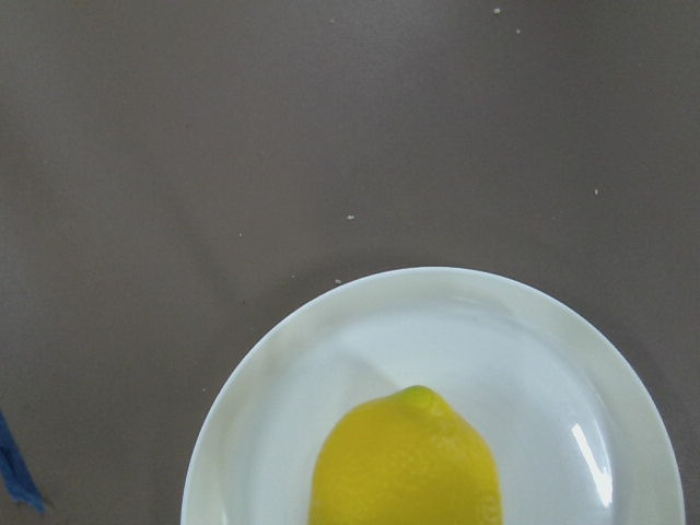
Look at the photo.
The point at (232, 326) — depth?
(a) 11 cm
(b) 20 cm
b

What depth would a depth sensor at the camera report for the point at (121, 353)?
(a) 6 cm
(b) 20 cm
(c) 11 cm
b

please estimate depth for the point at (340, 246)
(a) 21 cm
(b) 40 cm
a

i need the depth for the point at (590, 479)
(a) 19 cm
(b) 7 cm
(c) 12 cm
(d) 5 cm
a

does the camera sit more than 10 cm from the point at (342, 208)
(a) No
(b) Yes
b

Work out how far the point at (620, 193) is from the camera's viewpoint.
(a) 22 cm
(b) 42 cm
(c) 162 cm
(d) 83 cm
a

